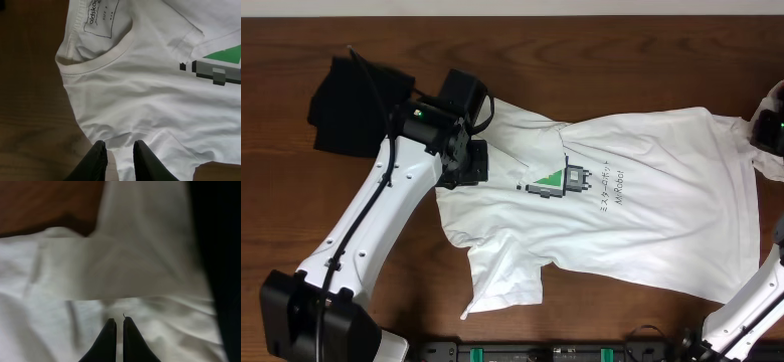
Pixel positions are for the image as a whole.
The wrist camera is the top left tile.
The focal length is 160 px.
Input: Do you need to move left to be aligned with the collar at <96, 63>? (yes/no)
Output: Yes
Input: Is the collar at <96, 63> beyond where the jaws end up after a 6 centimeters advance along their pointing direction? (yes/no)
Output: Yes
